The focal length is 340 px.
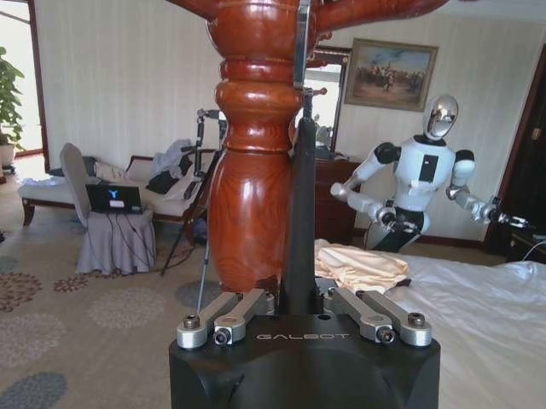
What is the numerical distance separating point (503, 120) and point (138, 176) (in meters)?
3.75

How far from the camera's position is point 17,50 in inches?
136.47

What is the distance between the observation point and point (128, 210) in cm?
246.5

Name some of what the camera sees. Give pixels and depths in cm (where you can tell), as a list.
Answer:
- slim black hanger (302, 44)
- cream cloth (363, 267): 141.7 cm
- bed (478, 316): 127.0 cm

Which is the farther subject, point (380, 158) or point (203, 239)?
point (203, 239)

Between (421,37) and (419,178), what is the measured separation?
2140 mm

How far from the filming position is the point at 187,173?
3.19 m

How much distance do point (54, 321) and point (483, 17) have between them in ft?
13.71

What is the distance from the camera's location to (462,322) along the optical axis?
1.22m

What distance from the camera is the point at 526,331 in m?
1.22

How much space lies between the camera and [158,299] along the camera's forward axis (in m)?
2.22

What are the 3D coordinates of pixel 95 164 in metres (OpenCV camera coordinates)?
(-1.805, -0.449, 3.352)

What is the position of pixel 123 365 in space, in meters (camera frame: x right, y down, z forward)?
(-0.755, 0.775, 1.659)

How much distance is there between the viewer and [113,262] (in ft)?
8.01

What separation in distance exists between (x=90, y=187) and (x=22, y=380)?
122.4 cm

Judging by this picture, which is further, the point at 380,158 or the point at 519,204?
the point at 519,204

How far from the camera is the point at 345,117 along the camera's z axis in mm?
3383

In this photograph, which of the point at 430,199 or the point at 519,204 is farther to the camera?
the point at 519,204
